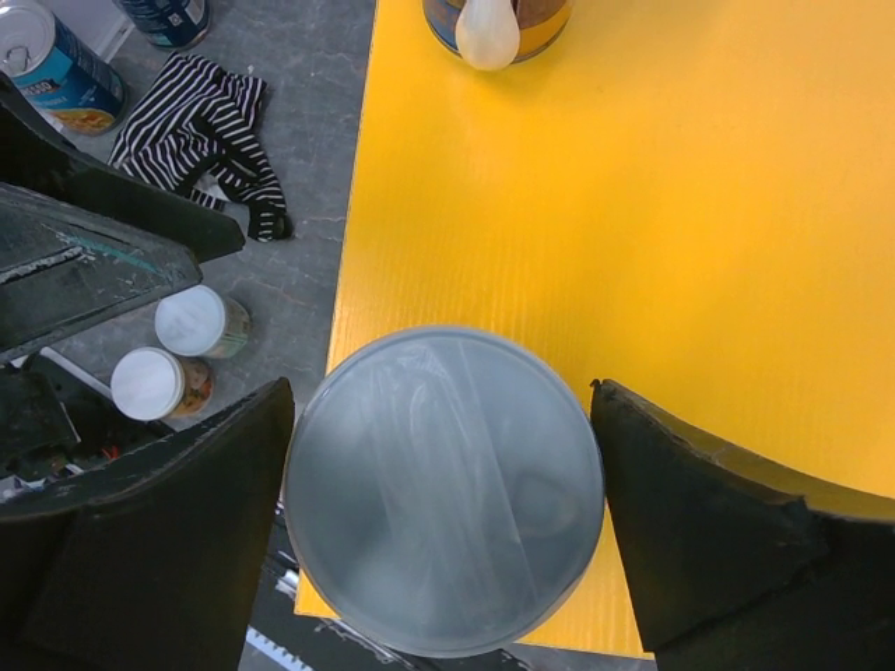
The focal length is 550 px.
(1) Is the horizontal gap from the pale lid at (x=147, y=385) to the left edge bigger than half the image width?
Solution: no
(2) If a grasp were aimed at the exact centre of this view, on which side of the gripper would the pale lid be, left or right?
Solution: left
